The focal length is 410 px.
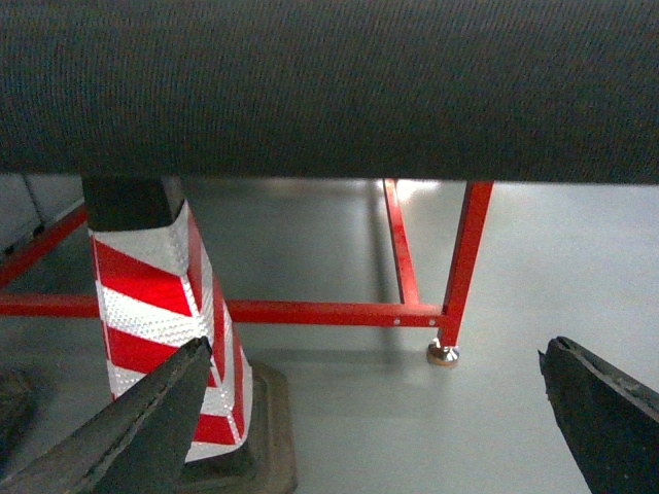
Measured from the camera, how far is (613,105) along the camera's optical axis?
116 millimetres

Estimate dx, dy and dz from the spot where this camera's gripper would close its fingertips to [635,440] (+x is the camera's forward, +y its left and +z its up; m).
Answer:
(-0.029, -0.044, -0.010)

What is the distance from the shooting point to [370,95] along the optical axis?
117 millimetres

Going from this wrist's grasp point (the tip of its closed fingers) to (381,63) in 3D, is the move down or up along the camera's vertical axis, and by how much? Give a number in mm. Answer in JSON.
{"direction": "up", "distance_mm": 76}

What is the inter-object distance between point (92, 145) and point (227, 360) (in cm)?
60.4

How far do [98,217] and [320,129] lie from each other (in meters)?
0.478

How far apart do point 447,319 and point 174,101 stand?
913 mm

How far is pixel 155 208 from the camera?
512 millimetres

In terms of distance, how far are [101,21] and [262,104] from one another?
0.049 m

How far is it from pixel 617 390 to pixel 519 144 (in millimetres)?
77

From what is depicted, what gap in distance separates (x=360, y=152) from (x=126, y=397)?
9.1 cm

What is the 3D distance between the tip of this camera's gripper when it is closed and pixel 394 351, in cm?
100.7

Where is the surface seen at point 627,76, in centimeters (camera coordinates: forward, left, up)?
(11.2, -7.9, 4.9)

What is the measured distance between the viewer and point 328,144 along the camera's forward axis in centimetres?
12.5

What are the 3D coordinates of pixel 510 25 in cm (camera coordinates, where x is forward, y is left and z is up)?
(11.1, -4.7, 6.3)

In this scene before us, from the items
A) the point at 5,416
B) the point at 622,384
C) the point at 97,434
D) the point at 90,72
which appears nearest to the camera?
the point at 97,434

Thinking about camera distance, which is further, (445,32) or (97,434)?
(445,32)

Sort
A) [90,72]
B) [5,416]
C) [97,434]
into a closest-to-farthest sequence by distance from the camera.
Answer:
1. [97,434]
2. [90,72]
3. [5,416]

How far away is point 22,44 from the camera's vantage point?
0.384ft

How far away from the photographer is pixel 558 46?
0.110 m

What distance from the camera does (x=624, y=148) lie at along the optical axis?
12.2 cm

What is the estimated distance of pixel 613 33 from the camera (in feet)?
0.356

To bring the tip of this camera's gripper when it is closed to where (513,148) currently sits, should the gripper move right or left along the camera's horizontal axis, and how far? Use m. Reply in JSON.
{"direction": "right", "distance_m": 0.045}

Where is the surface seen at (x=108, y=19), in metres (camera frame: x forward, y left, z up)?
(0.115, 0.064, 0.067)

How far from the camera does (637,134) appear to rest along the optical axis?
11.9 centimetres

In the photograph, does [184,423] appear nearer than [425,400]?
Yes

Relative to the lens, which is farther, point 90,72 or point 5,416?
point 5,416
